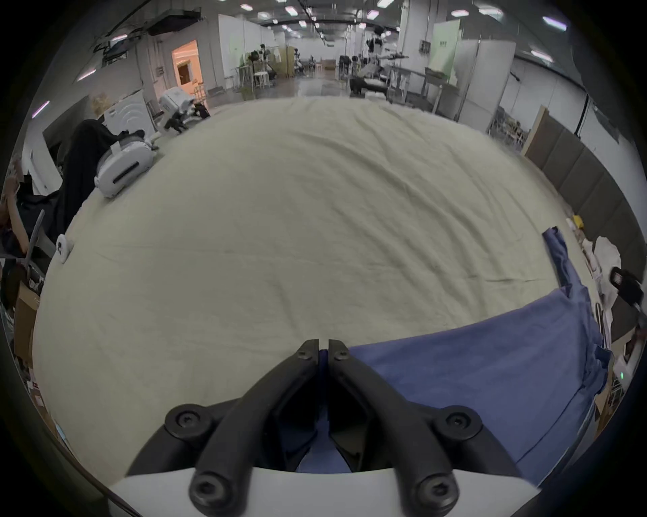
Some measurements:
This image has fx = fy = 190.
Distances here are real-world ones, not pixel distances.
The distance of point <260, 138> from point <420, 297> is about 0.375 m.
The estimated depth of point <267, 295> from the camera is 0.146 m.
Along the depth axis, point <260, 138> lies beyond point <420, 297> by 0.162 m.
